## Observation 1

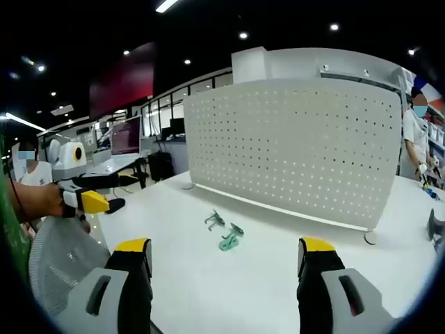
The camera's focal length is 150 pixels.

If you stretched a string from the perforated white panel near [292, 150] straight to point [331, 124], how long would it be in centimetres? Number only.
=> 12.1
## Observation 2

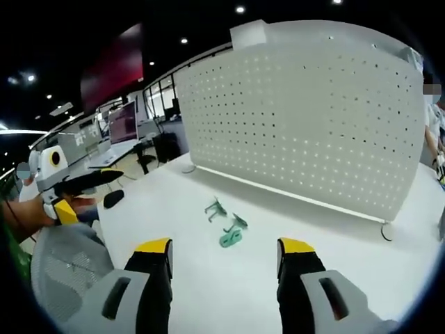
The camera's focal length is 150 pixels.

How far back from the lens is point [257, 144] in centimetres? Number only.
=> 35.5
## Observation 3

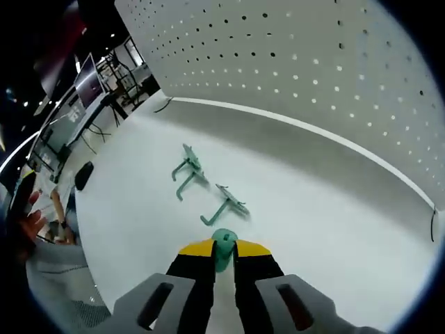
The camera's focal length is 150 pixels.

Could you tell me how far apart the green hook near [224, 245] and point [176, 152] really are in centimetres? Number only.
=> 16.1
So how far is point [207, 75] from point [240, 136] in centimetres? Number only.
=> 12.4
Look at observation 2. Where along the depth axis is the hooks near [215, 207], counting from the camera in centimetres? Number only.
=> 36.2
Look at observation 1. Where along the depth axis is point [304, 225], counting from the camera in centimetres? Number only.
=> 33.4
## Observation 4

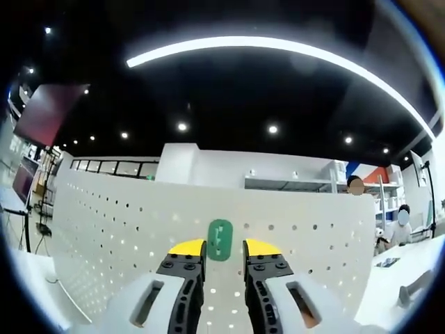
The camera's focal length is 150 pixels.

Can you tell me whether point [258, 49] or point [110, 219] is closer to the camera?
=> point [110, 219]
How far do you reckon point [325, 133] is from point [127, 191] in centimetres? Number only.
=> 311.2
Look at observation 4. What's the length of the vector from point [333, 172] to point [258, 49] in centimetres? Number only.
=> 216.5
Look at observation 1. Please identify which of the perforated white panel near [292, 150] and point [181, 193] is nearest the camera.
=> perforated white panel near [292, 150]
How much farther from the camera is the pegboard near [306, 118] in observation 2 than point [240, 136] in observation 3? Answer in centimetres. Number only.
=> 4.5
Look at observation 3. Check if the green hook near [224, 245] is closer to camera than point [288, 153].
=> yes
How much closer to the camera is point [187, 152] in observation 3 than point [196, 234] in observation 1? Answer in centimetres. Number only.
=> 15.7
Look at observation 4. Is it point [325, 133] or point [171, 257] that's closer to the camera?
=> point [171, 257]
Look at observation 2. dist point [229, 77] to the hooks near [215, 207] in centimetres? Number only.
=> 32.9
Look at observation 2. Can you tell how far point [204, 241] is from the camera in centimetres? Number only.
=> 27.5
